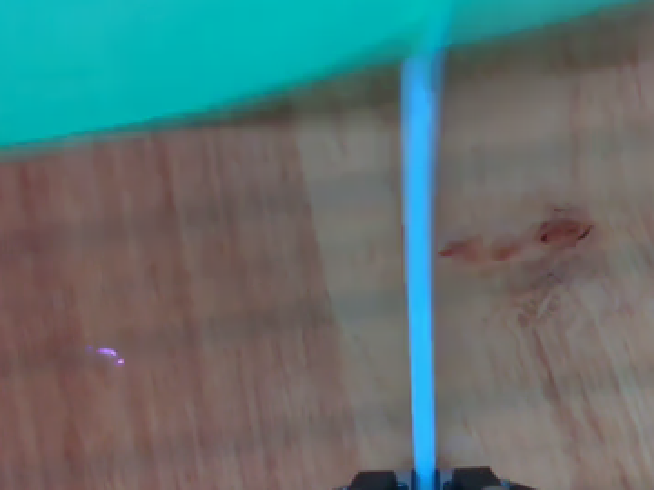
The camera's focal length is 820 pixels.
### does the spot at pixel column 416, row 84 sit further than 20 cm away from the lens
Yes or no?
Yes

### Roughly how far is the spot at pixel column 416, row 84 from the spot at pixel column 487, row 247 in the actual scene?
5.9 cm

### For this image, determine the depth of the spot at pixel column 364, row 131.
27.6 cm

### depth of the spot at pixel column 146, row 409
29.4 cm

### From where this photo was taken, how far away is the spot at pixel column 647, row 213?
26.2 cm

